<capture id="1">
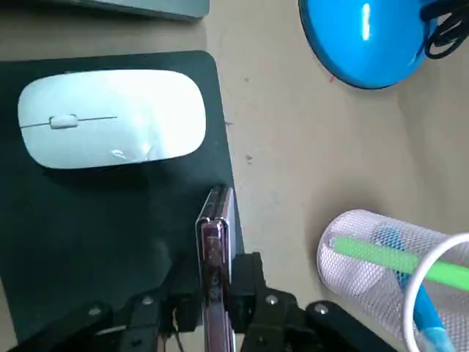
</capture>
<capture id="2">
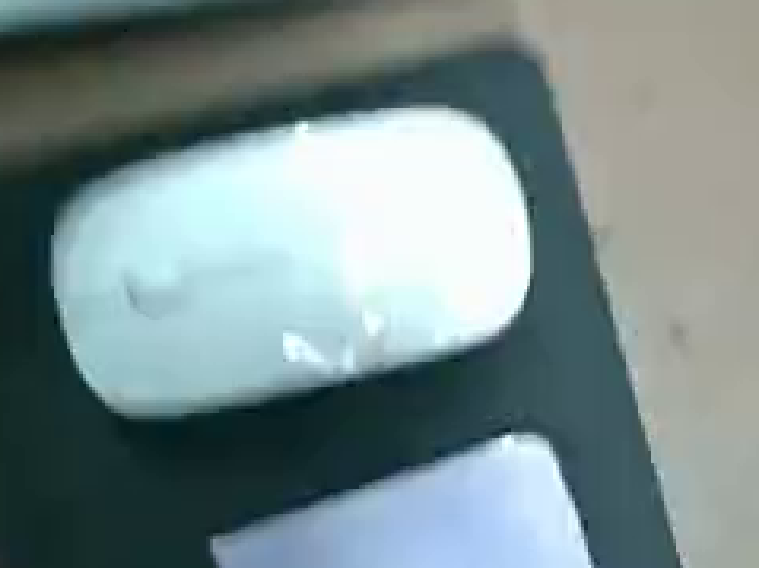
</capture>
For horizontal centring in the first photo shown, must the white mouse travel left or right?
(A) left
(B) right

(B)

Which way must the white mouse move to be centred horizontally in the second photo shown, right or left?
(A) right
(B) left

(A)

